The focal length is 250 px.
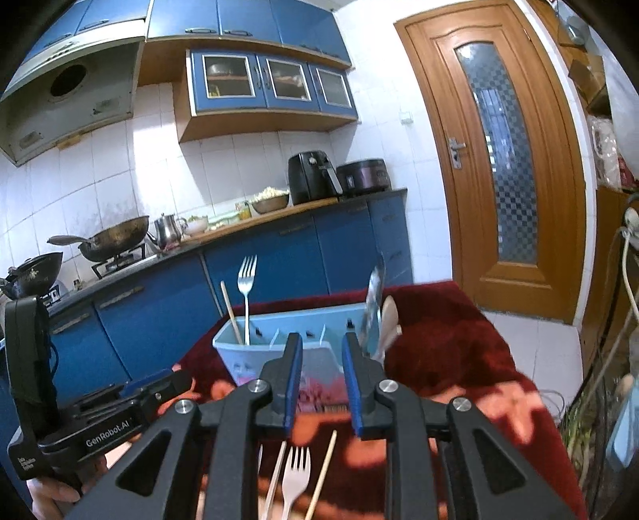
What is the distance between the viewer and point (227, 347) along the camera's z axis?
251 millimetres

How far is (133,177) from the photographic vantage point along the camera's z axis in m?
0.841

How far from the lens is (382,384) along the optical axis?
81 mm

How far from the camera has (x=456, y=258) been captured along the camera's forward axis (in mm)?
1320

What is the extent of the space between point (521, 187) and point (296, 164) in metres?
1.212

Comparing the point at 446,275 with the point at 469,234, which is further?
the point at 446,275

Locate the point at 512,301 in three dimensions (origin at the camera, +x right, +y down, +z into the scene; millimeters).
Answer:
(1129, 141, 1107)

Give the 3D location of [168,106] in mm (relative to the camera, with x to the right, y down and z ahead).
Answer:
(-803, -906, 869)

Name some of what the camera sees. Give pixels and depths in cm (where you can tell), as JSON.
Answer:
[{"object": "round cooker", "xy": [364, 176], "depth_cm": 130.8}, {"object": "dark metal wok", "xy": [116, 236], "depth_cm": 58.6}, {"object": "varnished wooden door", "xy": [507, 160], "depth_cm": 88.4}, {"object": "grey extractor hood", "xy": [68, 100]}, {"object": "black air fryer", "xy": [310, 176], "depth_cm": 116.4}, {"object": "bowl", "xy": [272, 202], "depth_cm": 105.4}]

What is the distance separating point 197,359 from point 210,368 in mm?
50

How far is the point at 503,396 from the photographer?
19.0 centimetres

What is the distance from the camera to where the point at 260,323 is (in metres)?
0.303

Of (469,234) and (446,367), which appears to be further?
(469,234)

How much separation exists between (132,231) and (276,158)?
3.267 feet

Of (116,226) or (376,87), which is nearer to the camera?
(116,226)

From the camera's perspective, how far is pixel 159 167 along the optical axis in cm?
92.2

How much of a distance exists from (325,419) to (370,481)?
0.322 ft

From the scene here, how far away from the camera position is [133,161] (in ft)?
2.702
